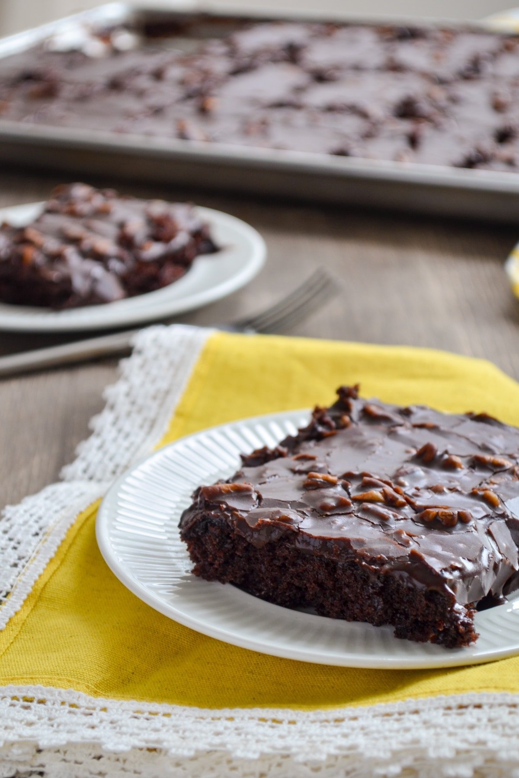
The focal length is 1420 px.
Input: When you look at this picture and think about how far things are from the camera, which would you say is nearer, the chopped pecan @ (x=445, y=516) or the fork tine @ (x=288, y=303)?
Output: chopped pecan
